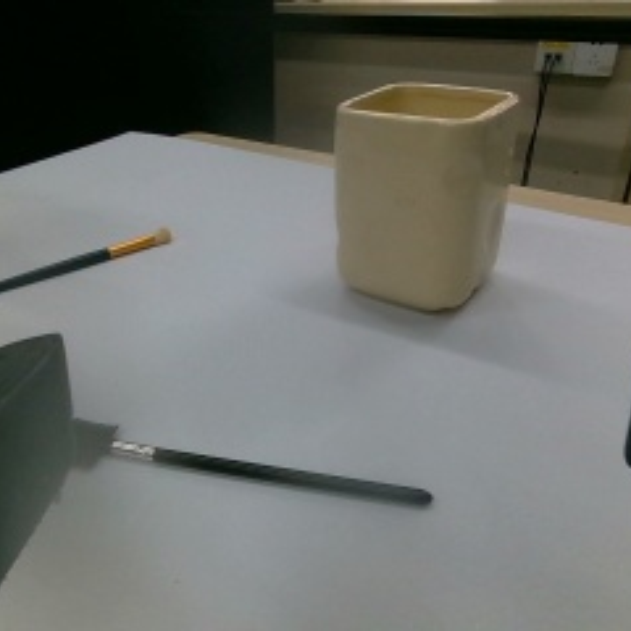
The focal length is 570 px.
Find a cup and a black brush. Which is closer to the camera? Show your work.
Cup: pixel (421, 195), depth ≈ 29.1 cm
Black brush: pixel (266, 471), depth ≈ 23.5 cm
Comparison: 23.5 < 29.1
Closer to the camera: black brush
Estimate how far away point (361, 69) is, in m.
1.631
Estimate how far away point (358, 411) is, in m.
0.265
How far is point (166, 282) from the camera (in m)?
0.378
